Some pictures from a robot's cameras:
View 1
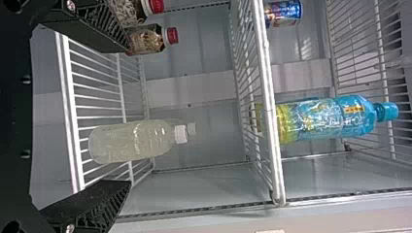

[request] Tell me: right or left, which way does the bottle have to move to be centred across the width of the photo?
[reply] Right.
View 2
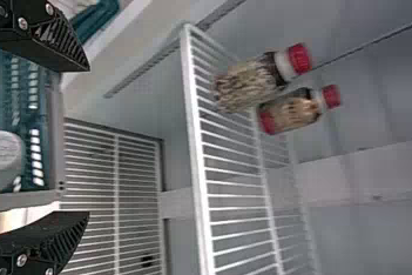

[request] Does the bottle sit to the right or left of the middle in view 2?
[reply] Right.
